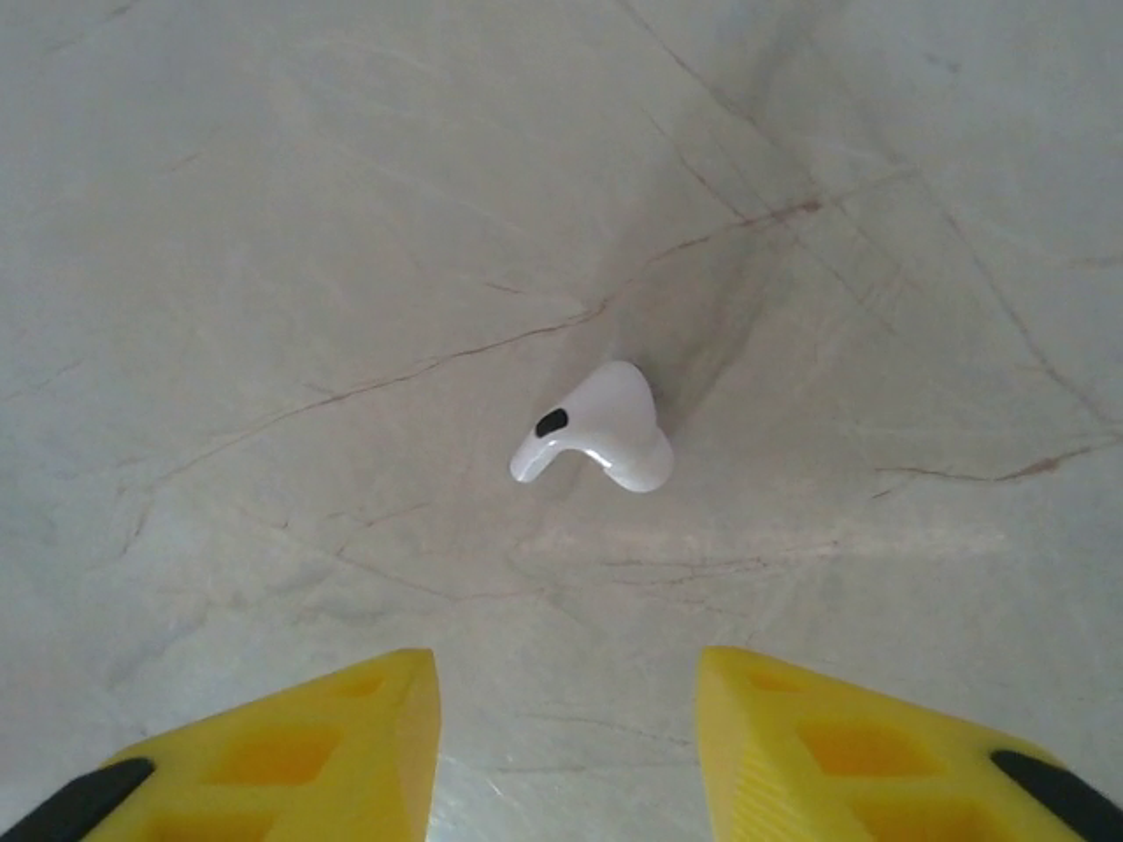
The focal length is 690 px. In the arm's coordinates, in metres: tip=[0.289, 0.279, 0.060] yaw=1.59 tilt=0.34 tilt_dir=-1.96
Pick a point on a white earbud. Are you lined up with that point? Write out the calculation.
White earbud: at (606, 420)
Where the gripper would land: (633, 534)
Offset right in the picture: about -0.001 m
Offset up in the picture: about 0.028 m
Picture right, in the arm's axes = (cos(yaw), sin(yaw)) = (cos(1.59), sin(1.59)) = (-0.019, 1.000)
Picture up, in the arm's axes = (-sin(yaw), cos(yaw)) = (-1.000, -0.019)
Move = offset right * picture right + offset up * picture up = -0.001 * (-0.019, 1.000) + 0.028 * (-1.000, -0.019) = (-0.028, -0.002) m
Goal = tip + move = (0.289, 0.279) + (-0.028, -0.002) = (0.261, 0.277) m
Distance to move = sqrt((-0.028)^2 + (-0.002)^2) = 0.028 m
Lined up (within 0.02 m)? 0.028 >= 0.02, so no
